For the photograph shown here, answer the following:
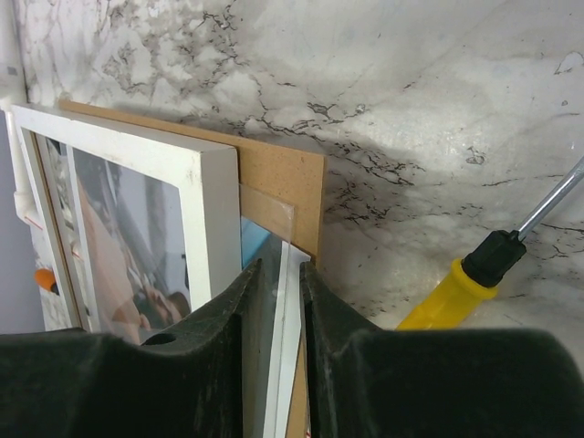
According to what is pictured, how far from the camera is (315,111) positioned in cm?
18.7

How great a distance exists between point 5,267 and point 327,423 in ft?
2.80

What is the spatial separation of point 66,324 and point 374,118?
660 mm

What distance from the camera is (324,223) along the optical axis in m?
0.20

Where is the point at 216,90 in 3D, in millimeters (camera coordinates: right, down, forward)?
(-52, -87, 238)

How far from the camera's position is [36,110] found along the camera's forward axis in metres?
0.30

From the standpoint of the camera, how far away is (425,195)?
155 millimetres

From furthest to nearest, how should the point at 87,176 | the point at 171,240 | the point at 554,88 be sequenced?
the point at 87,176 > the point at 171,240 > the point at 554,88

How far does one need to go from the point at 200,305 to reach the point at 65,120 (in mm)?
178

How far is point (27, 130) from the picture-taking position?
353 millimetres

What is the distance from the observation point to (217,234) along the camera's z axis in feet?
0.55

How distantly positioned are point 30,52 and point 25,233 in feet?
1.22

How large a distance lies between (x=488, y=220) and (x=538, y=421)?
0.12 metres

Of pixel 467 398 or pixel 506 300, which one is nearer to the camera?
pixel 467 398

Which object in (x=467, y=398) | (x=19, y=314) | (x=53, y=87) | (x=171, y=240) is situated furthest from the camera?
(x=19, y=314)

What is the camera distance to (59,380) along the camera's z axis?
0.107 ft

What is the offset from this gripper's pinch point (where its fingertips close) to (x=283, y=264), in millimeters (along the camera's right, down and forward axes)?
(1, 0, 13)

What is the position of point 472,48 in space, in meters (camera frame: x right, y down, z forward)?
(0.067, -0.065, 0.134)

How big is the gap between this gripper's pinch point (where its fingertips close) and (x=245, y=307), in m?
0.04

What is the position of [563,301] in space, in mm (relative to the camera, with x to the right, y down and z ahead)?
(97, 29, 127)

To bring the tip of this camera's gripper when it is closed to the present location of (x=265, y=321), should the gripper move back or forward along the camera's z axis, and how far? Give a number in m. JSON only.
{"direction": "forward", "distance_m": 0.032}

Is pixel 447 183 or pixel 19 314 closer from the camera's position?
pixel 447 183

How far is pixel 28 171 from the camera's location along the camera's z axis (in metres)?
0.38

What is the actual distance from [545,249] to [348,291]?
3.66 inches

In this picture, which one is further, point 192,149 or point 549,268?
point 192,149

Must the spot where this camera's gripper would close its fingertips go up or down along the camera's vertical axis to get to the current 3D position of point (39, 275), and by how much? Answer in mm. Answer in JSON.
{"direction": "down", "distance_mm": 70}

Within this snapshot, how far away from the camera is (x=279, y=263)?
16.4 centimetres
